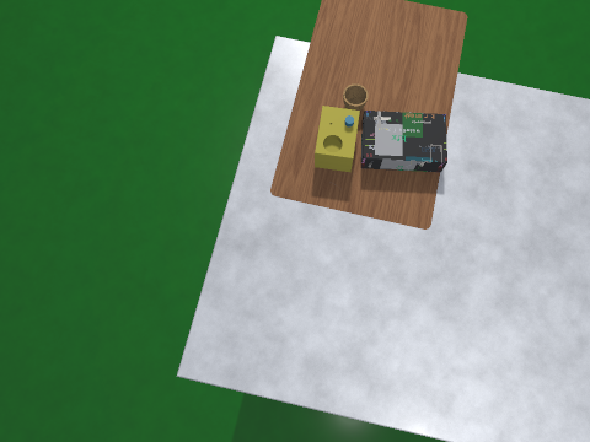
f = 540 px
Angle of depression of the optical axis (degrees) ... 73
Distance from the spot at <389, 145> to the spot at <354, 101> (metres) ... 0.142
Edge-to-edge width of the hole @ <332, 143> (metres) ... 0.036
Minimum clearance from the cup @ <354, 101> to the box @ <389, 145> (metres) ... 0.016
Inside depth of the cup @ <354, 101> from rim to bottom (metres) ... 0.039
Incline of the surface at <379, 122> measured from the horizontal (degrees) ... 0
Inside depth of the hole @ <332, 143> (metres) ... 0.016
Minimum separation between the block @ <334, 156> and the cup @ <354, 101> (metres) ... 0.022
